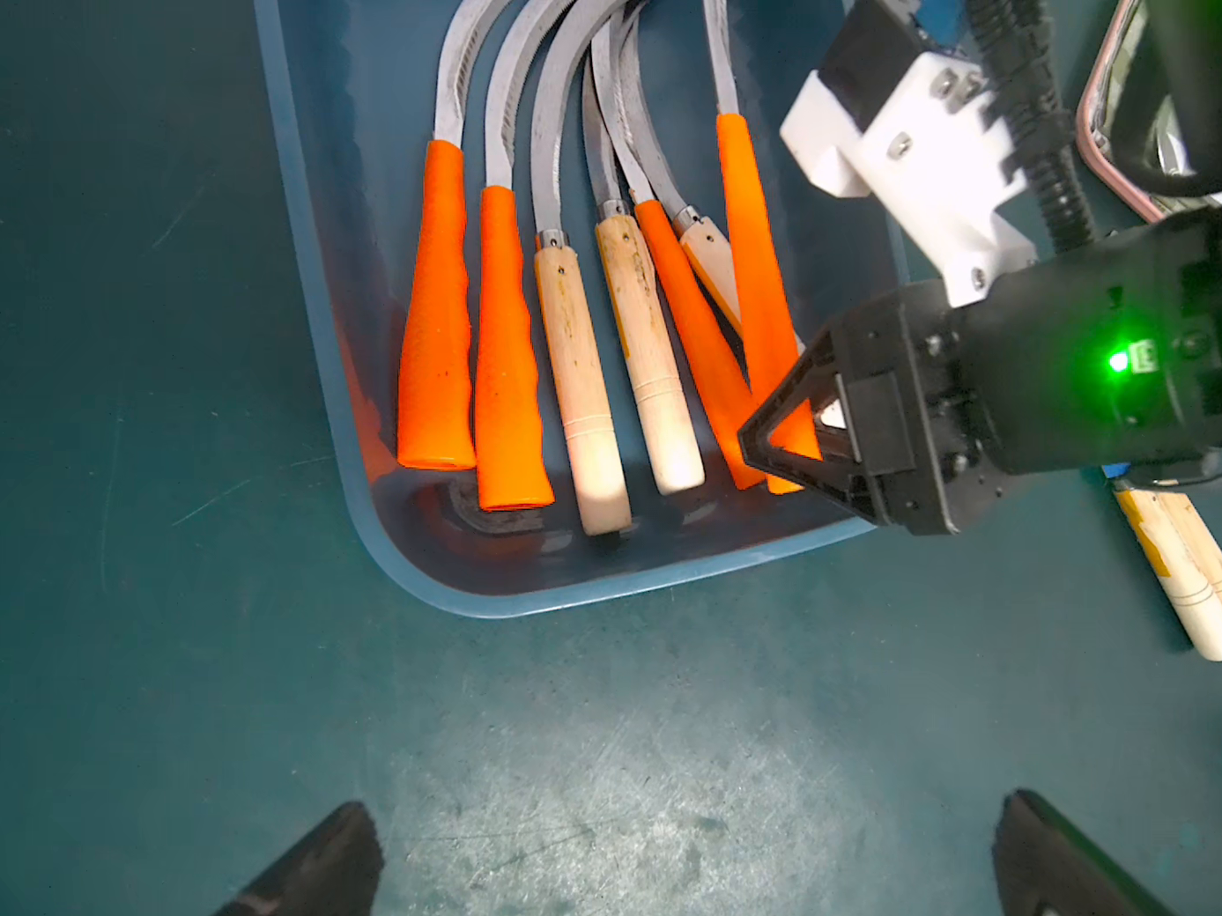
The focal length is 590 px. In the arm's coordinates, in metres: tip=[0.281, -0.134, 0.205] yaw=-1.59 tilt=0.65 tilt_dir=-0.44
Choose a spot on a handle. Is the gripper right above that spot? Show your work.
Handle: at (576, 368)
Going straight down, the gripper lands at: (543, 678)
Offset right in the picture ≈ 0.009 m
Offset up in the picture ≈ 0.135 m
Picture right, in the arm's axes = (cos(yaw), sin(yaw)) = (cos(-1.59), sin(-1.59)) = (-0.019, -1.000)
Picture up, in the arm's axes = (-sin(yaw), cos(yaw)) = (1.000, -0.019)
Move = offset right × picture right + offset up × picture up = 0.009 × (-0.019, -1.000) + 0.135 × (1.000, -0.019) = (0.135, -0.012) m
New position = tip + move = (0.281, -0.134) + (0.135, -0.012) = (0.416, -0.146) m
Length of the move = √(0.135² + (-0.012)²) = 0.136 m
Lined up (within 0.02 m)? 0.136 ≥ 0.02, so no
